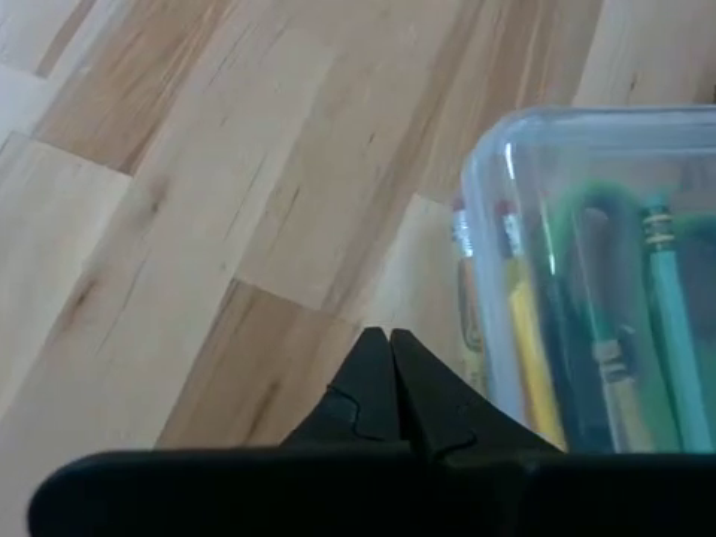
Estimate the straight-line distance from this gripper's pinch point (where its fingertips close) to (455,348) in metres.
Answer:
0.04

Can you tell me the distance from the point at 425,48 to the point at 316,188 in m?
0.07

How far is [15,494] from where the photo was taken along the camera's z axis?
13.4 cm

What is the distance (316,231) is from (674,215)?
4.40 inches

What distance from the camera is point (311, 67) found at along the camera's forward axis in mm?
178

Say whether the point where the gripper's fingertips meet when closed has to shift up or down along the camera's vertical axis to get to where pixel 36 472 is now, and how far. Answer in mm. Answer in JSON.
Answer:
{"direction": "down", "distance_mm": 39}

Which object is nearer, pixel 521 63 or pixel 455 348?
pixel 455 348

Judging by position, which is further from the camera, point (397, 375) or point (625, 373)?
point (625, 373)

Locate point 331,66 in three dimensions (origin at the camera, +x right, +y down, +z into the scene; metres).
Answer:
(-0.010, -0.075, 0.179)

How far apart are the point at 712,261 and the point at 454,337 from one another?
82 millimetres

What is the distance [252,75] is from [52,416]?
0.13 m

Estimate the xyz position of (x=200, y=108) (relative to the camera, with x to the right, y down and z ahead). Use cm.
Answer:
(-5.6, -5.7, 16.9)

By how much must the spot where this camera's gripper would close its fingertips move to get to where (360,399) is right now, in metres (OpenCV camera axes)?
(-0.008, 0.000, -0.037)

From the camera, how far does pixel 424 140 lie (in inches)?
6.87

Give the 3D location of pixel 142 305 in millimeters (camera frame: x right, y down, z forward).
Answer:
(-68, 12, 151)

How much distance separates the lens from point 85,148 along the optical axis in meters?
0.16

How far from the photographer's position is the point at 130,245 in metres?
0.16

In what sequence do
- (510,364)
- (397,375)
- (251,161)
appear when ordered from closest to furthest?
(397,375) < (510,364) < (251,161)

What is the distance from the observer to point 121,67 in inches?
6.72

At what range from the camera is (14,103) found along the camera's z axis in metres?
0.16

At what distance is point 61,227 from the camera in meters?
0.15

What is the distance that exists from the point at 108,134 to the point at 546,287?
151 millimetres

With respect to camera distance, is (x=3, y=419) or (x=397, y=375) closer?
(x=397, y=375)

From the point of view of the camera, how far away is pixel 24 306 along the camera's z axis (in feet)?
0.48

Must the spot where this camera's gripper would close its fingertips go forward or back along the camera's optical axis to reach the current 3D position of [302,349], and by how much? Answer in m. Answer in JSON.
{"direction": "forward", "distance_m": 0.043}

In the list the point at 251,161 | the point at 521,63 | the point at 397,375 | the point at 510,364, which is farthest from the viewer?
the point at 521,63

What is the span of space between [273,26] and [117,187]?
0.08 meters
